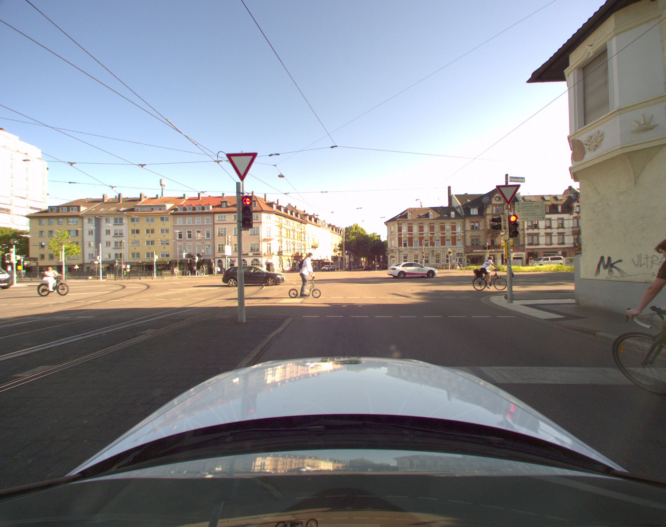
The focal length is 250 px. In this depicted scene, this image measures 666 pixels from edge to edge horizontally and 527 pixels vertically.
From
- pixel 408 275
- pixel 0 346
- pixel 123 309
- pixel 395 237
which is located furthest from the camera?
pixel 395 237

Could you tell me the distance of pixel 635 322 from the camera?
9.33 ft

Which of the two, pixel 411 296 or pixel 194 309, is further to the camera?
pixel 411 296

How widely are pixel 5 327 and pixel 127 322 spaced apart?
2.75 metres

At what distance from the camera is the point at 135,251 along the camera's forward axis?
192 feet

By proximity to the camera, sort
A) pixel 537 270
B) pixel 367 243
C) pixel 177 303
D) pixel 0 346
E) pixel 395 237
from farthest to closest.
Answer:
pixel 367 243 > pixel 395 237 > pixel 537 270 > pixel 177 303 > pixel 0 346

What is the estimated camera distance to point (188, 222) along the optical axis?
58.5 metres

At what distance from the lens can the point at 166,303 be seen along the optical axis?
32.0ft

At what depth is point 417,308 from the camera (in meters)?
8.16

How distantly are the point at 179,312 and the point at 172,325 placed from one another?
190 centimetres

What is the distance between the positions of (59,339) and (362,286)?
1287cm

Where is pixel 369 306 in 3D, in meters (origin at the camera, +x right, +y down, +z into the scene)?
(1.09, 1.51, 8.51)

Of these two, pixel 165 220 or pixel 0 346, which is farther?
pixel 165 220

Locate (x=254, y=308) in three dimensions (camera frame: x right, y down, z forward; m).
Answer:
(-2.74, 1.50, 8.19)

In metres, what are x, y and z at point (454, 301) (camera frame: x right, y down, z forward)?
(4.43, 1.49, 9.44)

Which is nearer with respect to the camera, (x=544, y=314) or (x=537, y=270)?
(x=544, y=314)

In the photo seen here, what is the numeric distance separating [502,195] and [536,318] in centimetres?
460

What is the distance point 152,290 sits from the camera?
15.4 meters

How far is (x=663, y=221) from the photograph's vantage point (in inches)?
221

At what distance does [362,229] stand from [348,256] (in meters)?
10.5

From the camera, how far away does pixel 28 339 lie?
196 inches

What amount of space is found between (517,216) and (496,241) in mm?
56532

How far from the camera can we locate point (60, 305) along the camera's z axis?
390 inches
